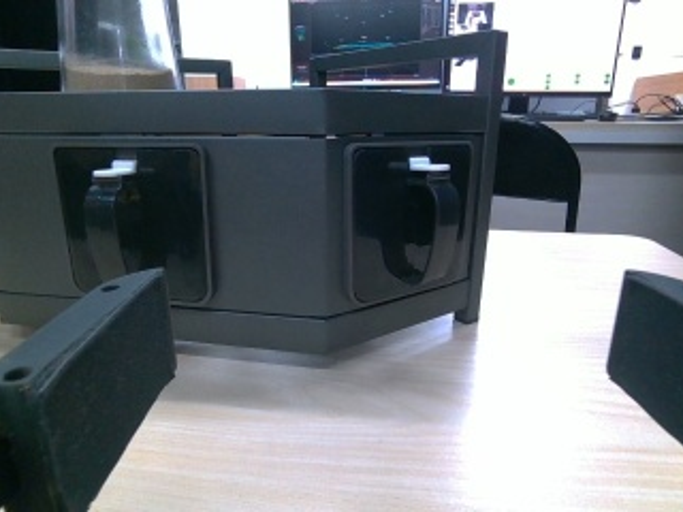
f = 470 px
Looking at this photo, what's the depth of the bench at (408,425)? Around 19.4 cm.
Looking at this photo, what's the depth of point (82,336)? Around 6.8 cm.
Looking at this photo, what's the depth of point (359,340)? Around 23.7 cm.
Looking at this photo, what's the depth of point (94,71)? Around 24.1 cm.
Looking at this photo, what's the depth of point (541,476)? Around 16.4 cm.
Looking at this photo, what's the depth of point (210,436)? Around 18.7 cm.
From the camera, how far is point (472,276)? Around 28.2 cm.
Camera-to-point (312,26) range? Around 187.2 cm.
